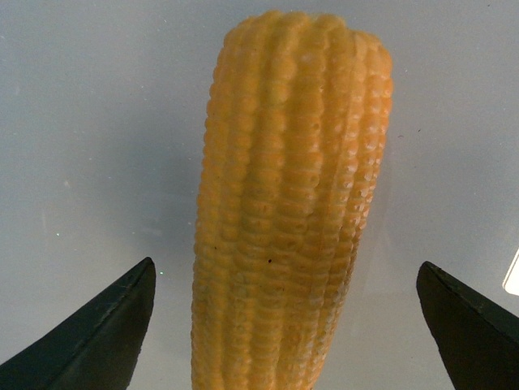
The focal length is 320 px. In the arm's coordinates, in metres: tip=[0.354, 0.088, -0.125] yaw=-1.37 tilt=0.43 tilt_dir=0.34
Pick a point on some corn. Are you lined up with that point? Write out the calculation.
Corn: at (284, 212)
Where the gripper would land: (285, 271)
Gap right in the picture ≈ -0.001 m
Gap up in the picture ≈ 0.021 m
Picture right, in the arm's axes = (cos(yaw), sin(yaw)) = (cos(-1.37), sin(-1.37)) = (0.199, -0.980)
Picture up, in the arm's axes = (-sin(yaw), cos(yaw)) = (0.980, 0.199)
Move = gap right · picture right + gap up · picture up = -0.001 · (0.199, -0.980) + 0.021 · (0.980, 0.199) = (0.020, 0.005) m
Goal = tip + move = (0.354, 0.088) + (0.020, 0.005) = (0.374, 0.093) m
Distance to move = √(0.020² + 0.005²) = 0.021 m
Lined up (within 0.02 m)? 0.021 ≥ 0.02, so no
